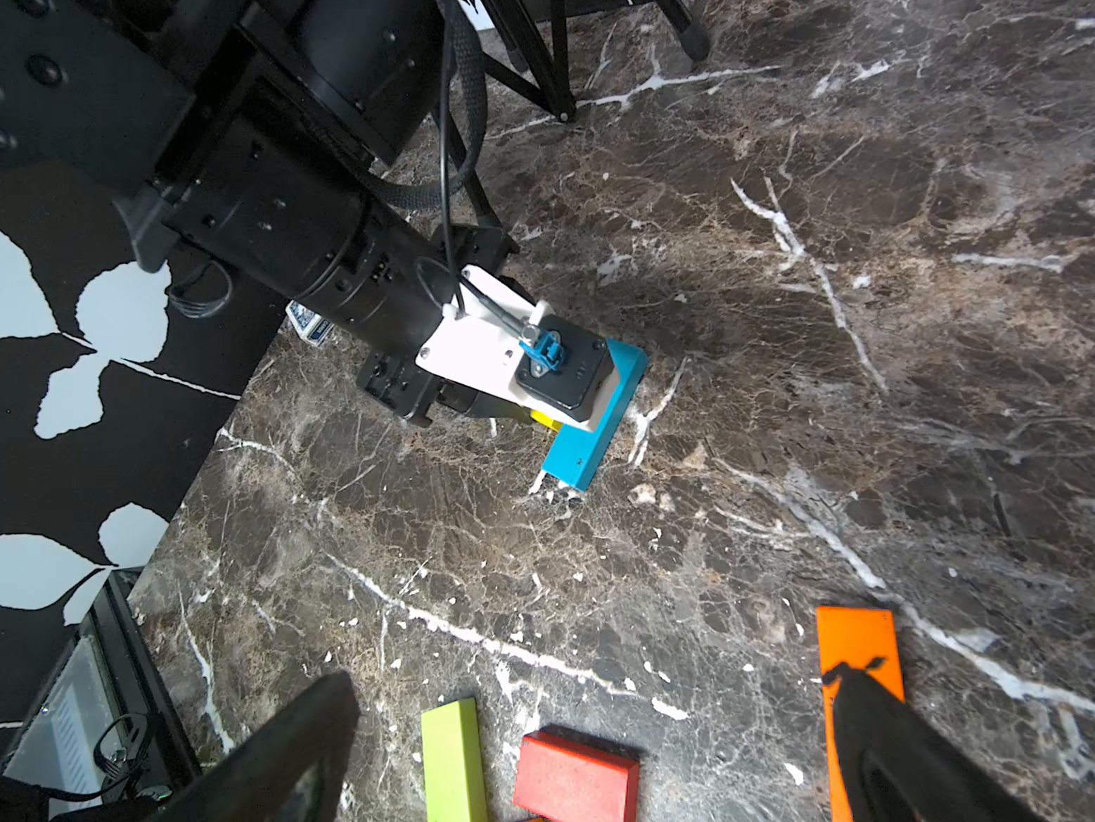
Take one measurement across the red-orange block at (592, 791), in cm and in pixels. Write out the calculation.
True size ≈ 6.2 cm
Opposite edges: (517, 768), (637, 806)
Size in pixels = √((637 − 517)² + (806 − 768)²) = 126 px
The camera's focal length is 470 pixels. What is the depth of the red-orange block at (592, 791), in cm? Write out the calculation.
Distance = focal length × true size ÷ size in pixels = 470 × 6.2 ÷ 126 = 23.1 cm
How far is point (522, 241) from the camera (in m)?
0.397
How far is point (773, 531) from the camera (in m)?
0.238
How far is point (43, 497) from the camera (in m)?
0.483
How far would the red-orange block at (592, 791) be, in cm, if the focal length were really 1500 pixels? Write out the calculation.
Distance = focal length × true size ÷ size in pixels = 1500 × 6.2 ÷ 126 = 73.8 cm
